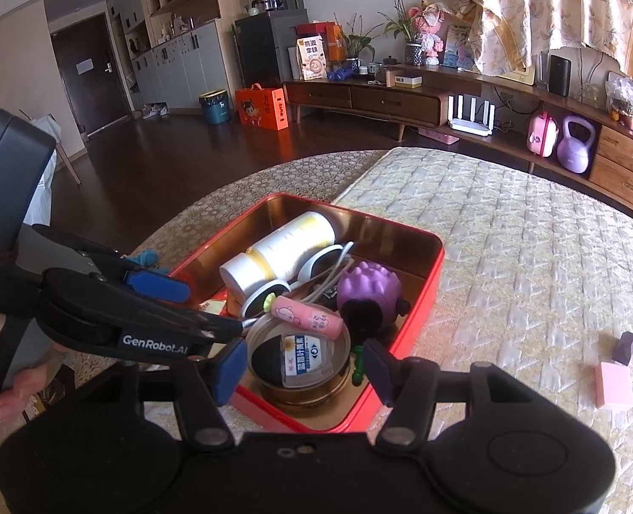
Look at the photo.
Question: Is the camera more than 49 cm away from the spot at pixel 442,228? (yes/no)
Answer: no

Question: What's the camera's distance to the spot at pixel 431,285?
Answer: 22.2 cm

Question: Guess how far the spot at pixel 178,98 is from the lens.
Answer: 313.8 cm

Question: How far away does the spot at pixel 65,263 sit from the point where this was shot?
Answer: 13.1 cm

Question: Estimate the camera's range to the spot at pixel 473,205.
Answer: 38.1 cm

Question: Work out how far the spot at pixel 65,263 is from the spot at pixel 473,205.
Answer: 43.0 cm

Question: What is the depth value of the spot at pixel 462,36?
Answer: 132.4 cm

